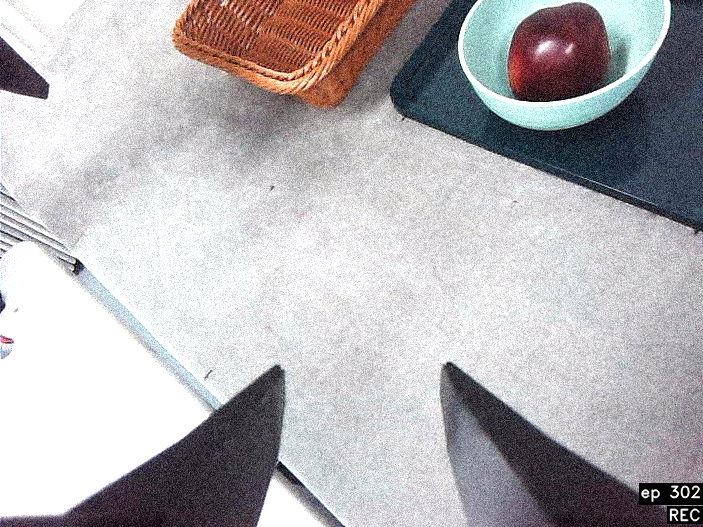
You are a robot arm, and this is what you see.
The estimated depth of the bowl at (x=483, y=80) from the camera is 33.1 cm.
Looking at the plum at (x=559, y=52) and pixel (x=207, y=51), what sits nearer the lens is the plum at (x=559, y=52).
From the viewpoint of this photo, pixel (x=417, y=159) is 37.4 cm away.
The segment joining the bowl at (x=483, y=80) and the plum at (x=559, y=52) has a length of 5.2 cm.
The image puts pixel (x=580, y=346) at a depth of 28.1 cm.
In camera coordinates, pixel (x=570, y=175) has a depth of 31.8 cm.
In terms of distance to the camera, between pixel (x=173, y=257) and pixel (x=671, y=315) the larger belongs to pixel (x=173, y=257).
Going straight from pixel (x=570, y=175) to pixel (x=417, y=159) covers 10.9 cm.
